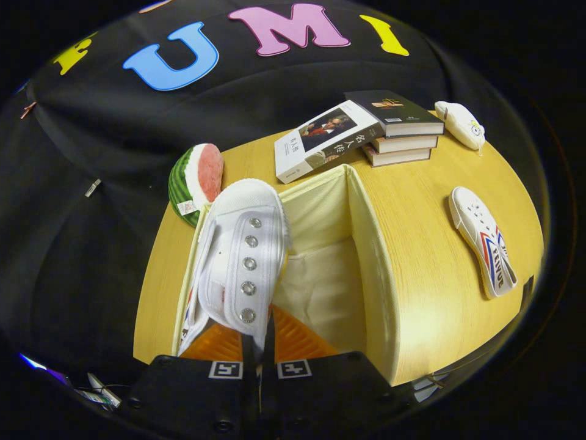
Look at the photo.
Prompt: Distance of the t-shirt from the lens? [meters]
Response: not visible

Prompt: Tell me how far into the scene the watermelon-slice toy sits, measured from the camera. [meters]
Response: approximately 0.439 metres

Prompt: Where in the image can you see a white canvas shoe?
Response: (242, 256)

